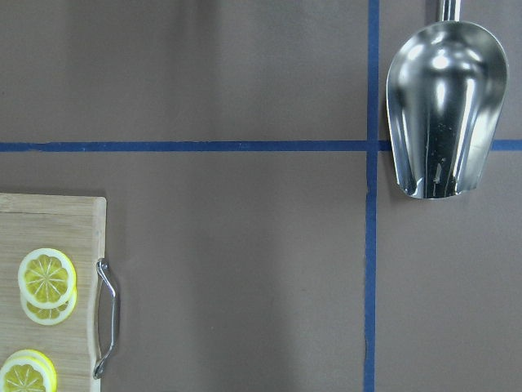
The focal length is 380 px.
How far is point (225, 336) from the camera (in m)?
0.38
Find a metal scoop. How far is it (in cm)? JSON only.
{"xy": [446, 82], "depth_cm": 32.4}
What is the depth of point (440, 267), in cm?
35.5
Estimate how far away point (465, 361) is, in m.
0.35
